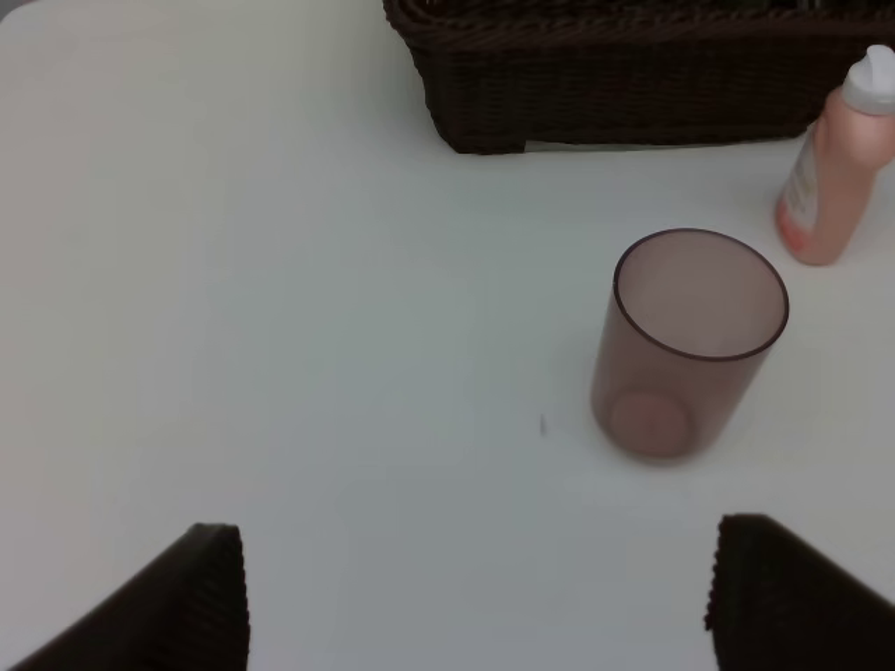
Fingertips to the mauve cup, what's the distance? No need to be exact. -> I'd put it at 28 centimetres.
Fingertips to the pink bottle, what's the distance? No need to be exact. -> I'd put it at 37 centimetres.
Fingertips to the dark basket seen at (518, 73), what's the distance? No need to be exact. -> I'd put it at 39 centimetres.
